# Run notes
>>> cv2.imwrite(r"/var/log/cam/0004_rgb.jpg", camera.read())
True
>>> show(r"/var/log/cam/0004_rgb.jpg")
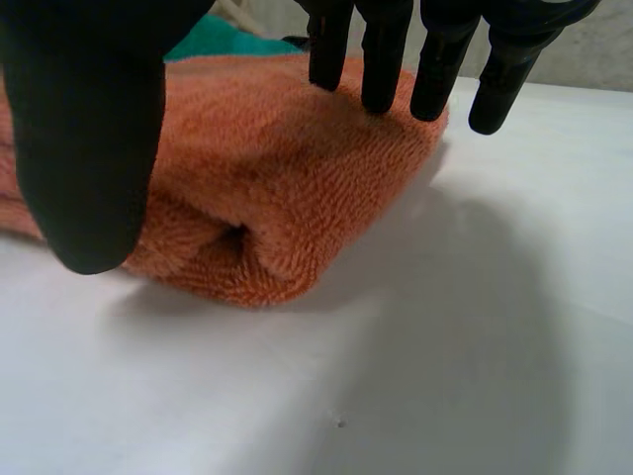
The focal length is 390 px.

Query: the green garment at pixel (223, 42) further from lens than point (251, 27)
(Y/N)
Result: N
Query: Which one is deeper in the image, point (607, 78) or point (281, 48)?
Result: Point (607, 78) is more distant.
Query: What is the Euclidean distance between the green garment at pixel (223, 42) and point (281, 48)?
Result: Best guess: 6.4 centimetres.
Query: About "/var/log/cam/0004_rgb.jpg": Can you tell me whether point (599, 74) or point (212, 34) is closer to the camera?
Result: point (212, 34)
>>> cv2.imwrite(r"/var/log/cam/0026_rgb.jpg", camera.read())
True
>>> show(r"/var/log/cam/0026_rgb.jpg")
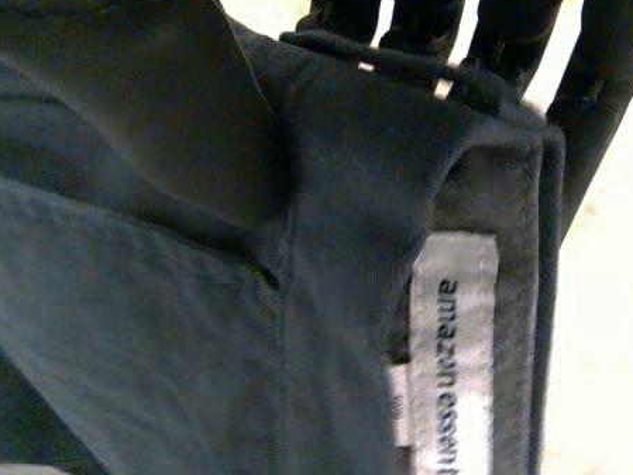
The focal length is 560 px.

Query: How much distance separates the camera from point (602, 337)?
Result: Somewhere near 60.1 centimetres.
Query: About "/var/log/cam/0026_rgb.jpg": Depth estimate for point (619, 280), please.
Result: Close to 59.8 centimetres.
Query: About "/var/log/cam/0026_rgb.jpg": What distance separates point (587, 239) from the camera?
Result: Close to 61.5 centimetres.
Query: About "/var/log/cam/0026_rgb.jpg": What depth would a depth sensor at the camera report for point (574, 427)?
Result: Looks like 60.5 centimetres.
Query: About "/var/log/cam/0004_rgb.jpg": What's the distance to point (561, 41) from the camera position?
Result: Point (561, 41) sits about 52.4 centimetres away.
